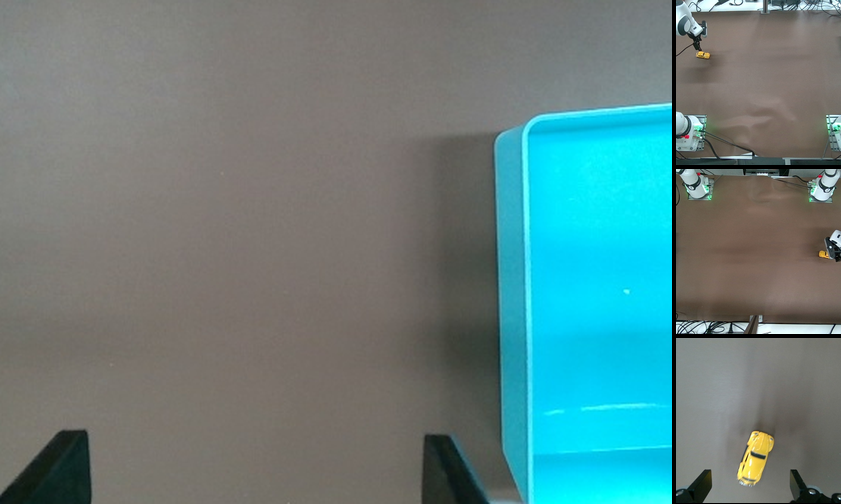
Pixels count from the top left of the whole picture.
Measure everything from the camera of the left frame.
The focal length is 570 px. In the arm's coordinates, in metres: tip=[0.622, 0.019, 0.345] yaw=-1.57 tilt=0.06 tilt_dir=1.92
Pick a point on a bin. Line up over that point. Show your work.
Bin: at (516, 326)
Where the gripper would land: (305, 253)
Gap right in the image ≈ 0.168 m
Gap up in the image ≈ -0.049 m
Image right, in the arm's axes = (cos(yaw), sin(yaw)) = (cos(-1.57), sin(-1.57)) = (0.001, -1.000)
Image up, in the arm's axes = (-sin(yaw), cos(yaw)) = (1.000, 0.001)
Move = gap right · image right + gap up · image up = 0.168 · (0.001, -1.000) + (-0.049) · (1.000, 0.001) = (-0.049, -0.168) m
Goal = tip + move = (0.622, 0.019) + (-0.049, -0.168) = (0.573, -0.149) m
Distance to move = √((-0.049)² + (-0.168)²) = 0.175 m
Lined up already (within 0.02 m)? 0.175 ≥ 0.02, so no
